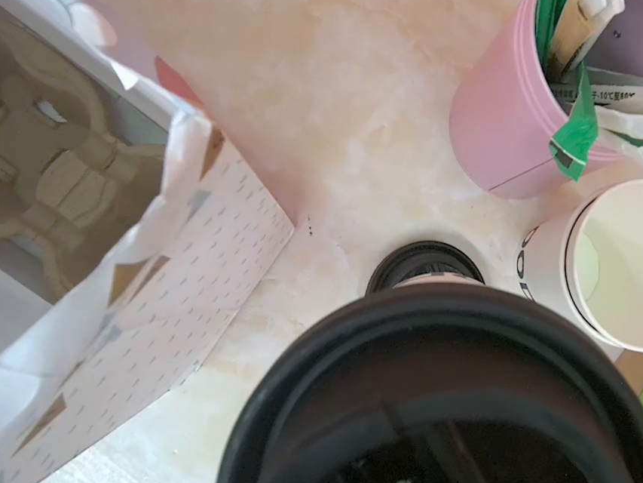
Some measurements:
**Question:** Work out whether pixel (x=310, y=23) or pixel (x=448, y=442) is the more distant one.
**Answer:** pixel (x=310, y=23)

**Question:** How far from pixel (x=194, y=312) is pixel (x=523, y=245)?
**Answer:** 23.5 centimetres

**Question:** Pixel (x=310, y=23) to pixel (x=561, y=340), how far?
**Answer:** 34.4 centimetres

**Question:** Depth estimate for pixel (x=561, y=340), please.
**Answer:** 8.3 centimetres

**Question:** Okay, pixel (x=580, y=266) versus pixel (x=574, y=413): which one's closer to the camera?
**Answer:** pixel (x=574, y=413)

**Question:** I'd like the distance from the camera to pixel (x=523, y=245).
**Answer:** 34.9 centimetres

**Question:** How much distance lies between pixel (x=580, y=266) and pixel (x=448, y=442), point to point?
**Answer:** 21.0 centimetres

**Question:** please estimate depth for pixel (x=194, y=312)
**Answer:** 22.3 centimetres

